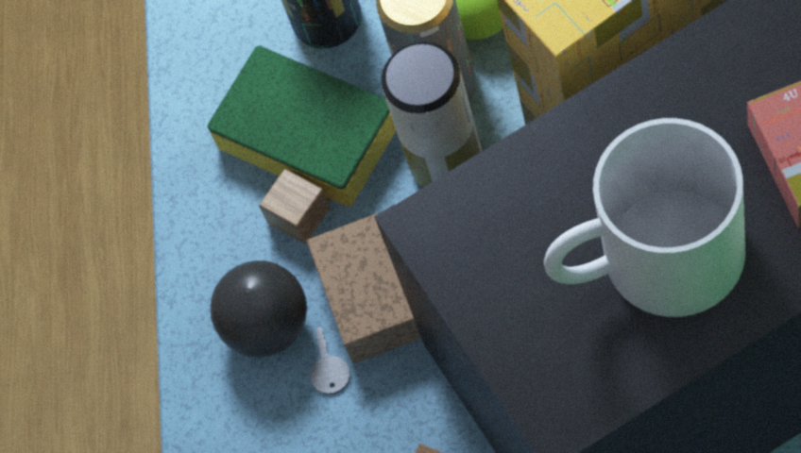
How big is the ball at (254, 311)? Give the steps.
Actual size ~ 6.5 cm
Opposite edges: (224, 343), (292, 274)
Size in pixels = sqrt((292 - 224)**2 + (343 - 274)**2) = 97 px
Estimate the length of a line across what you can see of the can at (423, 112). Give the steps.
Actual size ~ 5.1 cm
Opposite edges: (394, 123), (467, 98)
Size in pixels = sqrt((467 - 394)**2 + (123 - 98)**2) = 77 px
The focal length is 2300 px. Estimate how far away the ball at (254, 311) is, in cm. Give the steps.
Depth = focal length * actual size / size in pixels = 2300 * 6.5 / 97 = 154.1 cm
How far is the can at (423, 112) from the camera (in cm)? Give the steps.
Depth = focal length * actual size / size in pixels = 2300 * 5.1 / 77 = 152.3 cm
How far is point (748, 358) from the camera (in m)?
1.34
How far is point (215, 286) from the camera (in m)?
1.58
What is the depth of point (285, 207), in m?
1.61
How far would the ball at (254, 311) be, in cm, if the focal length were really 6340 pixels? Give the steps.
Depth = focal length * actual size / size in pixels = 6340 * 6.5 / 97 = 424.8 cm
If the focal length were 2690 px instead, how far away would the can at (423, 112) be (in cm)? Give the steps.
Depth = focal length * actual size / size in pixels = 2690 * 5.1 / 77 = 178.2 cm
